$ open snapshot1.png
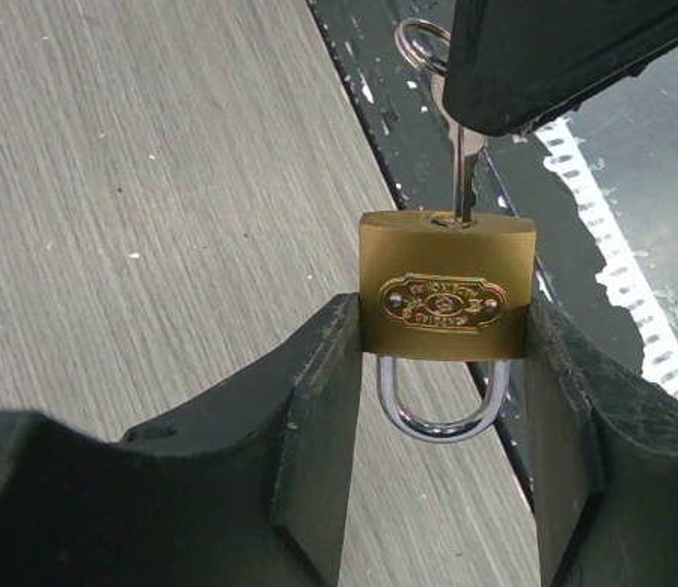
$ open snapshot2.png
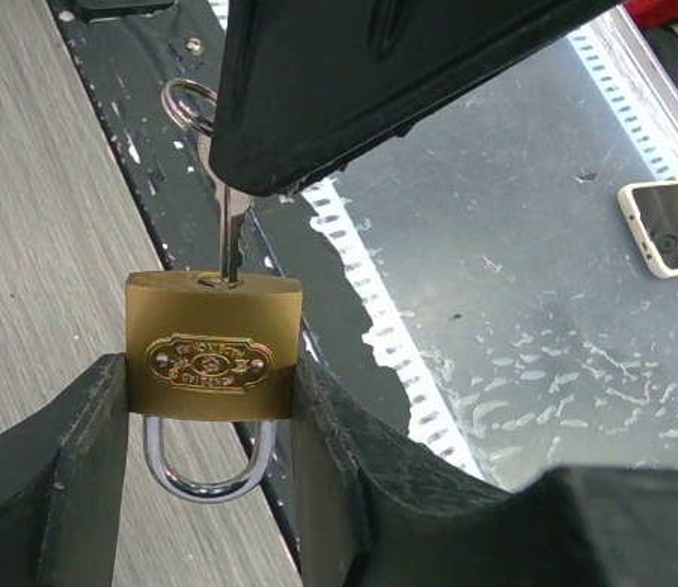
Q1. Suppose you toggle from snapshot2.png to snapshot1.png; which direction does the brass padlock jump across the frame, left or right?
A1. right

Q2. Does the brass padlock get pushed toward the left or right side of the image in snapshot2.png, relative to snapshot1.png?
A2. left

